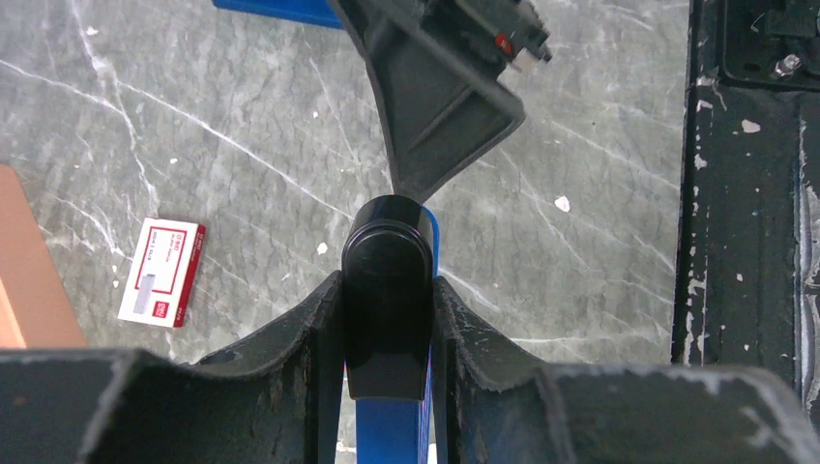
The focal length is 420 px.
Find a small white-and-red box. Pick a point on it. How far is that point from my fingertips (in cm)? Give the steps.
Where the fingertips would meet: at (391, 283), depth ≈ 14.9 cm
Small white-and-red box: at (169, 244), depth ≈ 27.4 cm
Forward = object depth − fingertip depth = 27.4 − 14.9 = 12.5 cm
Right of the fingertips ≈ -15.2 cm
Down from the fingertips ≈ -1.1 cm
Total distance = √(forward² + right² + down²) = √(12.5² + (-15.2)² + (-1.1)²) = 19.7 cm
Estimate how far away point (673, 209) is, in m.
0.264
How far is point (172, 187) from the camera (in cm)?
29.5
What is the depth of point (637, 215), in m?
0.265
